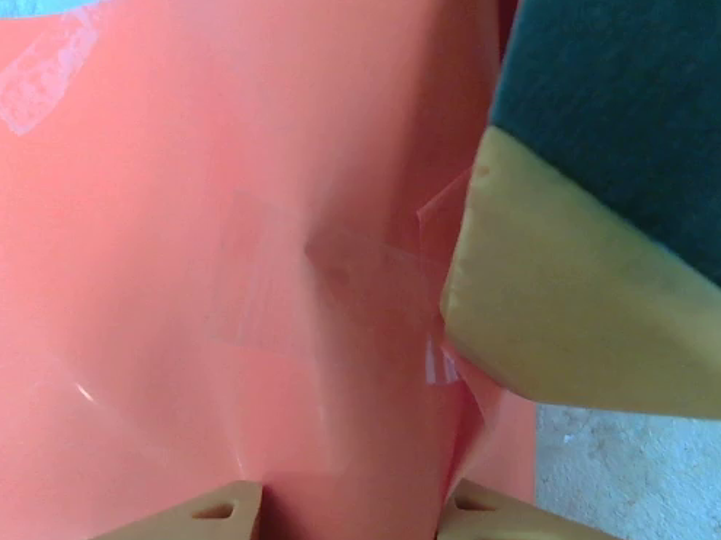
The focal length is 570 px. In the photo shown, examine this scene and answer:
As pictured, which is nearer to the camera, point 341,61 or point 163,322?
point 341,61

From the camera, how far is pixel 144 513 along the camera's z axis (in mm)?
110

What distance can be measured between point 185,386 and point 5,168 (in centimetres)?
7.1

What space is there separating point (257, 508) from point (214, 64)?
0.076 metres

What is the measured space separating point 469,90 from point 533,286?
4.4 centimetres

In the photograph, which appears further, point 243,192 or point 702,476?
point 702,476

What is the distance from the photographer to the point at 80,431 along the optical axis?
4.70 inches

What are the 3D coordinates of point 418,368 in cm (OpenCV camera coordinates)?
(0.8, 1.4, 8.0)

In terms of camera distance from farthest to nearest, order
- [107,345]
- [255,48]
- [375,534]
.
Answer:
[107,345] > [255,48] > [375,534]

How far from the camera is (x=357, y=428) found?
7.8 cm

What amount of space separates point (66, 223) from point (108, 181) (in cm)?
1.5

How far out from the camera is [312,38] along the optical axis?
90mm

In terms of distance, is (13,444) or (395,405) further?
(13,444)

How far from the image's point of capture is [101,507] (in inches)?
4.56

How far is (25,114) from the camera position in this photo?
0.419 ft

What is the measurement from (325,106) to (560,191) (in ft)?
0.169

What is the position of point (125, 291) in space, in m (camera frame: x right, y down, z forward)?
(-0.049, 0.005, 0.117)

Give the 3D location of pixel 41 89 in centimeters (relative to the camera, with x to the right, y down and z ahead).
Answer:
(-7.2, -4.1, 12.6)

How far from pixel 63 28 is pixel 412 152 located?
9.0 centimetres

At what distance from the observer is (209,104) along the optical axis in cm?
10.5

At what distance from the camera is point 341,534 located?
76 millimetres

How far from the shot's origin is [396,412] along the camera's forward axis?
78 mm

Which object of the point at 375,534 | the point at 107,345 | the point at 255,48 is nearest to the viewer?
the point at 375,534
